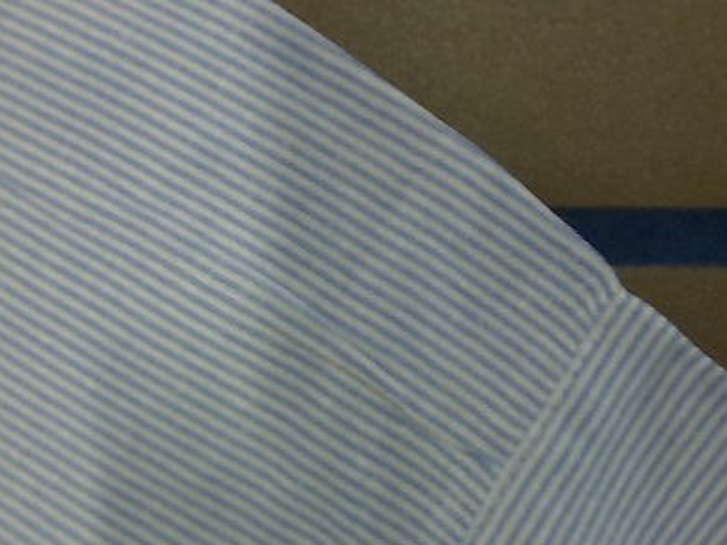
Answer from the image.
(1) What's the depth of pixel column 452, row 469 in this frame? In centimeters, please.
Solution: 15.0 cm.
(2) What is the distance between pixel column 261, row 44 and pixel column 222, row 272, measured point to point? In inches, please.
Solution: 1.6 in.
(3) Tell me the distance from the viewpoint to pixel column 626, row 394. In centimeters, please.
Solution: 14.7 cm.
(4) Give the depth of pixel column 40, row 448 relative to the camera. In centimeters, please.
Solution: 15.9 cm.
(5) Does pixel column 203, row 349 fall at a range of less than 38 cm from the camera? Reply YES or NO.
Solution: YES.
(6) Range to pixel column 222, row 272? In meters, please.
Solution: 0.157 m.
